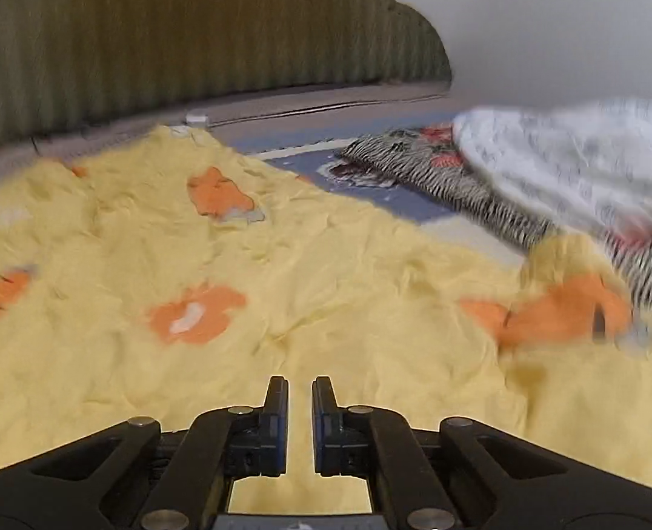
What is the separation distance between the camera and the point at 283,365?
0.30 m

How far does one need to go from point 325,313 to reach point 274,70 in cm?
136.2

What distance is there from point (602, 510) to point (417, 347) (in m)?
0.28

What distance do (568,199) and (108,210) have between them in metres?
0.58

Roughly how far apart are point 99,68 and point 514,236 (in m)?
1.22

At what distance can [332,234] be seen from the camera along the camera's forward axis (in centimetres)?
47.6

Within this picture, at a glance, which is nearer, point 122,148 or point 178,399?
point 178,399

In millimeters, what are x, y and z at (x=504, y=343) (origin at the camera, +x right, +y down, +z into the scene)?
(142, 61, 336)

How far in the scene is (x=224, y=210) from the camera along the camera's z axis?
20.51 inches

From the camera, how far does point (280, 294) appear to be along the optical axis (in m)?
0.38

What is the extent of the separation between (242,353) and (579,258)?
296 mm

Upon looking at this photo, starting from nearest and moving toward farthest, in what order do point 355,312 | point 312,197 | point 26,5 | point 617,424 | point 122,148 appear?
point 617,424
point 355,312
point 312,197
point 122,148
point 26,5

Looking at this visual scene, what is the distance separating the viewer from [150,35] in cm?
117.8

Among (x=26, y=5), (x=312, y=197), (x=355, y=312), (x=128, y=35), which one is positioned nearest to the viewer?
(x=355, y=312)

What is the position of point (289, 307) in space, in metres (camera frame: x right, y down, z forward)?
(-0.029, 0.035, 0.367)

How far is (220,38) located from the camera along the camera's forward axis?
1.32 metres

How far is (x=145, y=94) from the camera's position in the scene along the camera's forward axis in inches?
49.33

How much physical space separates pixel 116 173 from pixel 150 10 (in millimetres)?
854

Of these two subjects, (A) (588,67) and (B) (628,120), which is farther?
(A) (588,67)

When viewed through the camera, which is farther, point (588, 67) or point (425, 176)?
point (588, 67)

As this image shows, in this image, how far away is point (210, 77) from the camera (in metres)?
1.36

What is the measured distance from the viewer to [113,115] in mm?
1219

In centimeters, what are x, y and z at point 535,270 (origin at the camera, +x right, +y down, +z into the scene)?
(20.3, 0.3, 40.5)
